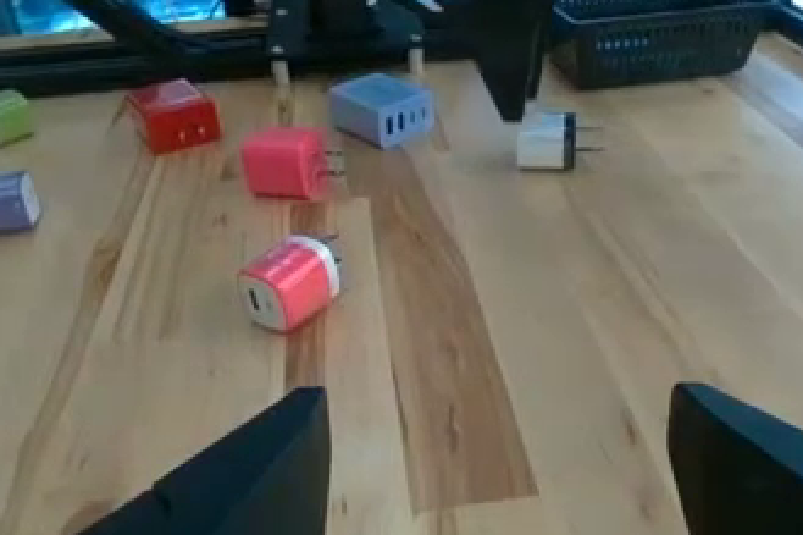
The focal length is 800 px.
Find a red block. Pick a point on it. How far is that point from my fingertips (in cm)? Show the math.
Where the fingertips would meet: pixel (519, 412), depth ≈ 10.9 cm
Red block: pixel (172, 108), depth ≈ 51.2 cm
Forward = object depth - fingertip depth = 51.2 - 10.9 = 40.3 cm
Right of the fingertips ≈ -18.5 cm
Down from the fingertips ≈ -12.7 cm
Total distance = √(forward² + right² + down²) = √(40.3² + (-18.5)² + (-12.7)²) = 46.1 cm
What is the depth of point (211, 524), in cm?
6.7
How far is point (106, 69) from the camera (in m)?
0.617
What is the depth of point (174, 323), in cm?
36.3
